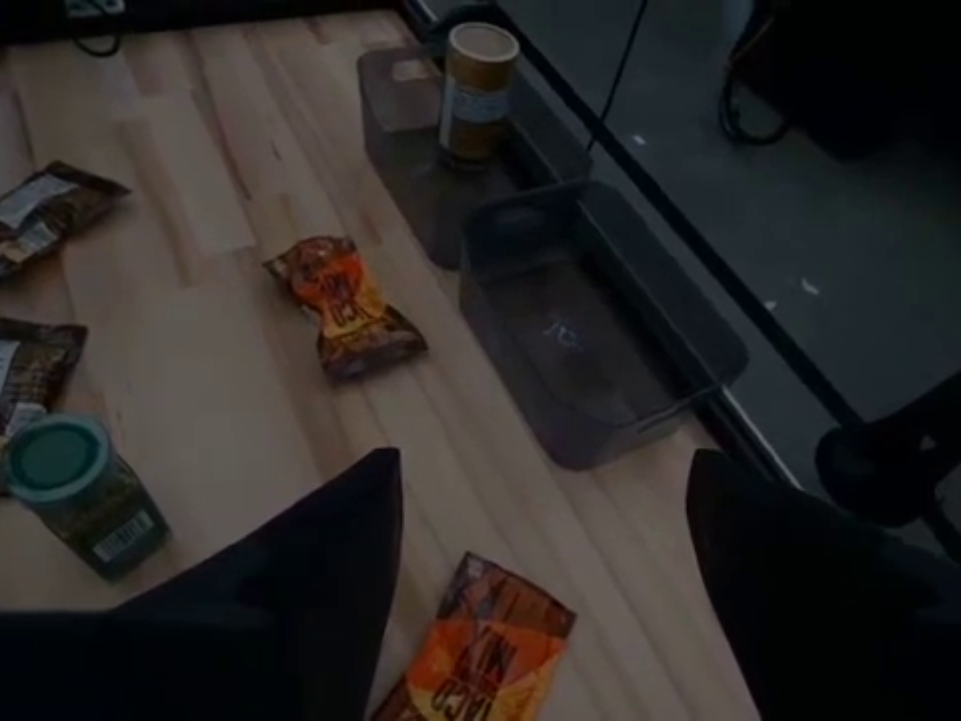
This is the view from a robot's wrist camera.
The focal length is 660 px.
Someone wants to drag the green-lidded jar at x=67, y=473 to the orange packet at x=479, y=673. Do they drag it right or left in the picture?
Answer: Right
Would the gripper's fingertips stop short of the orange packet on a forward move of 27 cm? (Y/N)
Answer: N
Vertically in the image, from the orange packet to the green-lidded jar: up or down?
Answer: Up
